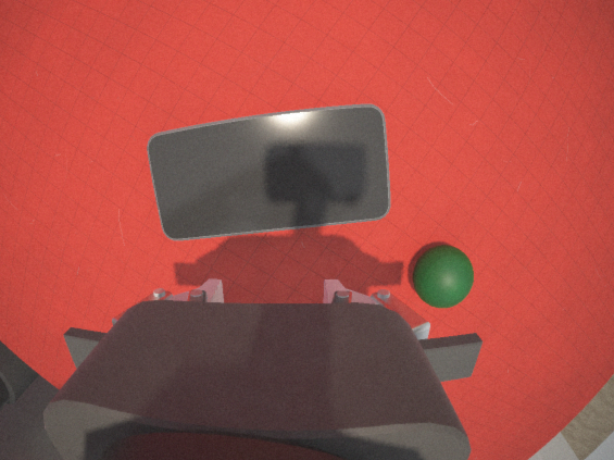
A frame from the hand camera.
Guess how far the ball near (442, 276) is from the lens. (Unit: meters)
Approximately 0.172 m.
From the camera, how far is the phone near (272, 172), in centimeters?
I'd say 18.0 cm.
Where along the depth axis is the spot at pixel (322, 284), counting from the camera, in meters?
It's about 0.211 m away.
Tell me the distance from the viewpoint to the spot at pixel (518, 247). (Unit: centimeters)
Estimated at 20.8 cm.
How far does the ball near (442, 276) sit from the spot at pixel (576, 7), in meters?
0.249 m or so.
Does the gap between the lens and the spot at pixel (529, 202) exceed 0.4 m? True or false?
false
